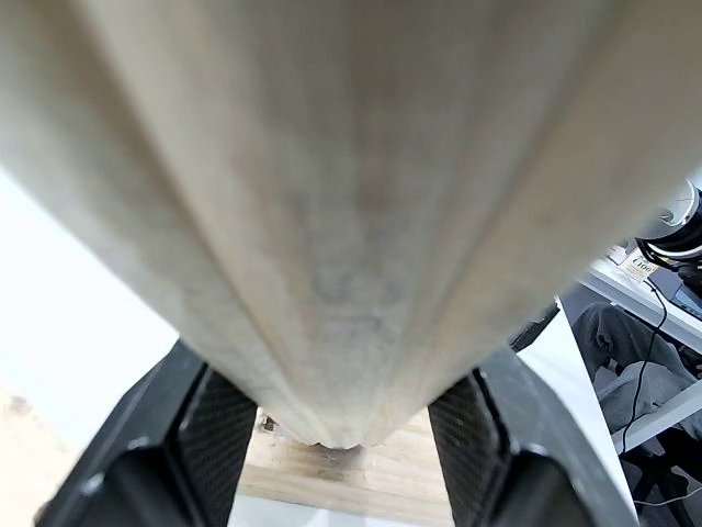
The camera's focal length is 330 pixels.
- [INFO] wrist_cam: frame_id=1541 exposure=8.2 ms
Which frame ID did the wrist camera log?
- The wrist camera logged frame ID 1541.
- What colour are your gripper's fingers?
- Black.
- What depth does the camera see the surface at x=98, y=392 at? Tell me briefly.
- Maybe 0.167 meters.
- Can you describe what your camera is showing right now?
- A pale wooden piece with grooves along its length fills the upper middle of the view, narrowing towards my two black gripper fingers. Below it is a light wooden surface with visible grain, next to something white. On the right, someone in grey trousers appears to be sitting near a white desk with cables and other items on it.
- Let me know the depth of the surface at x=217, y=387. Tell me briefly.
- About 0.064 meters from the camera.
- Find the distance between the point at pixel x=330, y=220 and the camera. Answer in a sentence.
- The point at pixel x=330, y=220 sits about 0.035 meters away.
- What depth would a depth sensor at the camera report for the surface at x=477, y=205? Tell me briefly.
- Depth: 0.035 meters.
